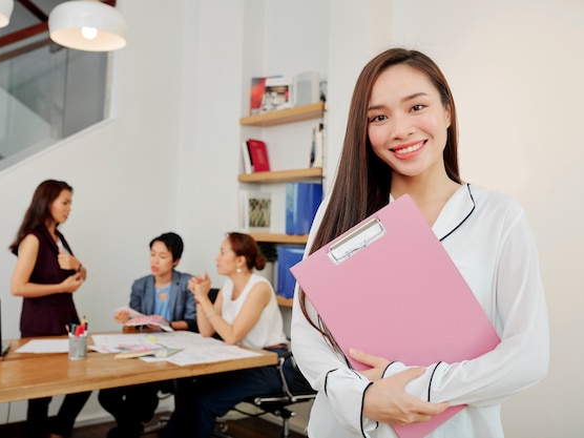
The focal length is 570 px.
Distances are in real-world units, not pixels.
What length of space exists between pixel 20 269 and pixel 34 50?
2.07 m

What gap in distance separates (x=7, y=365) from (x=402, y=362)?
1939 millimetres

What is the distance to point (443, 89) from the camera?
3.98 feet

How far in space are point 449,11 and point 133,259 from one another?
3.04 m

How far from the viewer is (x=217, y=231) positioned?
468 cm

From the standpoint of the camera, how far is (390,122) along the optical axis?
45.4 inches

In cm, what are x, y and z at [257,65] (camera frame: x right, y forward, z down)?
(-28, 467, -125)

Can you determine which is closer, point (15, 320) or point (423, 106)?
point (423, 106)

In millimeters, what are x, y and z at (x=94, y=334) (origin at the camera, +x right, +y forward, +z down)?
(-1120, 3208, 654)

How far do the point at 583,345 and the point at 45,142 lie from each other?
153 inches

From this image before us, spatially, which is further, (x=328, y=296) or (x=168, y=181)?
(x=168, y=181)

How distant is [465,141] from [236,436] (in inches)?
98.7

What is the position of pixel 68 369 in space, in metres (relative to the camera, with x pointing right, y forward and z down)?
(-0.92, 2.33, 0.62)

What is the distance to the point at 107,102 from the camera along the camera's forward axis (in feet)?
15.5

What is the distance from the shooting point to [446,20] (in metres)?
3.27

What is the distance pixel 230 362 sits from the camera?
104 inches

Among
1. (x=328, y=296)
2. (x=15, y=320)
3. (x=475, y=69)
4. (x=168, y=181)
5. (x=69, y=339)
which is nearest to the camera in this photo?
(x=328, y=296)

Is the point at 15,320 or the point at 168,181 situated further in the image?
the point at 168,181

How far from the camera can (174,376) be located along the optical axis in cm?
245

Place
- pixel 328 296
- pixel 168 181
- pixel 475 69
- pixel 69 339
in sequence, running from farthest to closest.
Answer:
pixel 168 181 > pixel 475 69 > pixel 69 339 > pixel 328 296

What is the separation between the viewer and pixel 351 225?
1.21 metres

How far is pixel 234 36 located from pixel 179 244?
6.25 feet

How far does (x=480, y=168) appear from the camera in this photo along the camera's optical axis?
3058 mm
